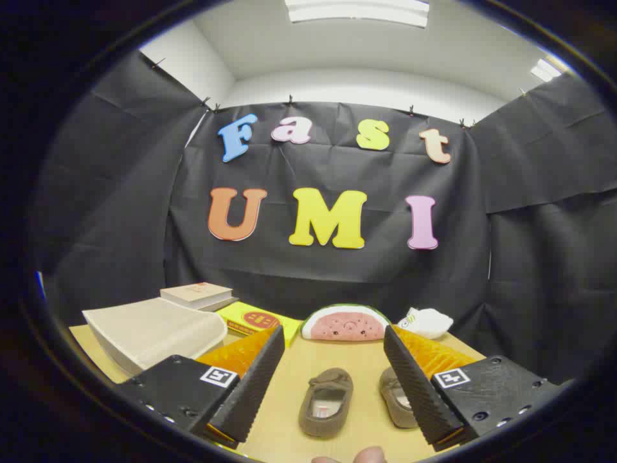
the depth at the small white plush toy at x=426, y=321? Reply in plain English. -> 53.1 centimetres from the camera.
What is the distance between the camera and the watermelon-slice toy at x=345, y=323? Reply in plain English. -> Depth: 58.8 centimetres.
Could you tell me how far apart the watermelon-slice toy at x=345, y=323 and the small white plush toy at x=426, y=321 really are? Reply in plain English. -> They're about 27.0 centimetres apart.
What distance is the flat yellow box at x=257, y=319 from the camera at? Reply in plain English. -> Around 62.3 centimetres.
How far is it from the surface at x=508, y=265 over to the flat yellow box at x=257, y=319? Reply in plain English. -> About 113.9 centimetres apart.
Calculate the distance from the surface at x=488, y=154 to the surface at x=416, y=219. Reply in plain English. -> 67.9 centimetres or so.
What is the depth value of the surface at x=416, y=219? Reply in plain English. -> Estimated at 90.5 centimetres.
